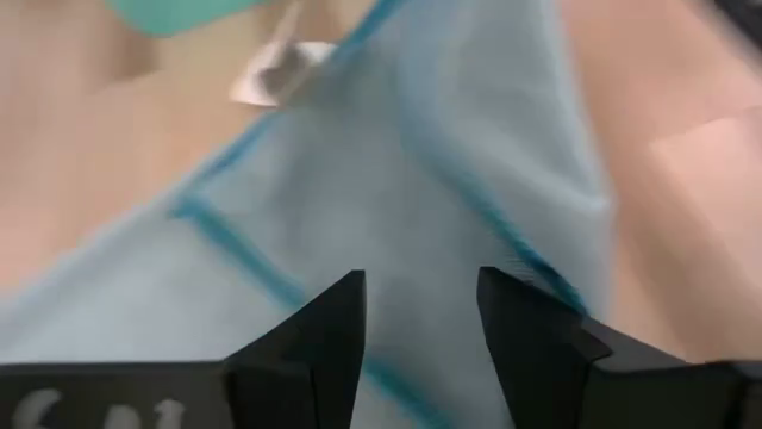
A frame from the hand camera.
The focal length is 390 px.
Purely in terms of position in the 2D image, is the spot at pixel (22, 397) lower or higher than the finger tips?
lower
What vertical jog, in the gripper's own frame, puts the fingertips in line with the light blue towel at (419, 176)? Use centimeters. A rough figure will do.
up: 2
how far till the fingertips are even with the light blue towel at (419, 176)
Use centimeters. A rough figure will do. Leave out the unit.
4
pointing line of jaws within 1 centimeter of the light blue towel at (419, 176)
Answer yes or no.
no
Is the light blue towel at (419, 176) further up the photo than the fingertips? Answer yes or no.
yes
